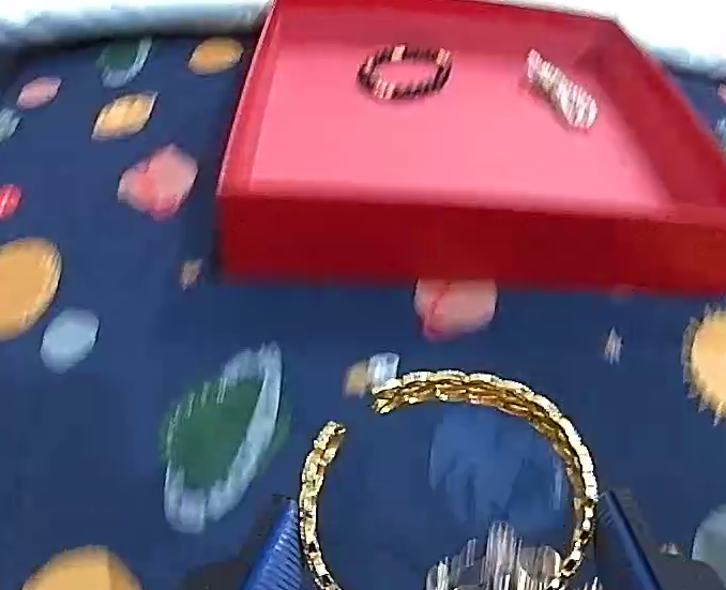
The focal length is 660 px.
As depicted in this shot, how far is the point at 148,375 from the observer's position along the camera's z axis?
247 millimetres

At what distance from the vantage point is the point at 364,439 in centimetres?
23.4

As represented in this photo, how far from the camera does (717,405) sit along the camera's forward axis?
25.2 centimetres

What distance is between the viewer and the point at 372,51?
0.44 meters

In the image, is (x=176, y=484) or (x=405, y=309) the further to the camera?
(x=405, y=309)

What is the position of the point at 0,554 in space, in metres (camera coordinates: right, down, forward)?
(-0.128, 0.085, 0.190)

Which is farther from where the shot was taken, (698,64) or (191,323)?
(698,64)

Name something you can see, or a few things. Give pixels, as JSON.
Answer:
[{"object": "dark beaded bracelet", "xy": [407, 73]}, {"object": "gold bangle", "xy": [455, 504]}]

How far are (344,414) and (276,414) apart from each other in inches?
0.98

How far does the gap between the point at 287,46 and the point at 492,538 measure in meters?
0.35

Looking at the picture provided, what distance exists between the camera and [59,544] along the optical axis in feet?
0.64

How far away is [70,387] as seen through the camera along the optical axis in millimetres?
240

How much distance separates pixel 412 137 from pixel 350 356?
0.16 meters

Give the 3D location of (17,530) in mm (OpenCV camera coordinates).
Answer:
(-123, 79, 197)

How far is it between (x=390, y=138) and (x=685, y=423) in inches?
8.71

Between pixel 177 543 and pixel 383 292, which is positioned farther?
pixel 383 292

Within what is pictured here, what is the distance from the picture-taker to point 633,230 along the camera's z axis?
265 mm

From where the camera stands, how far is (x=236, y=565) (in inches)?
3.87
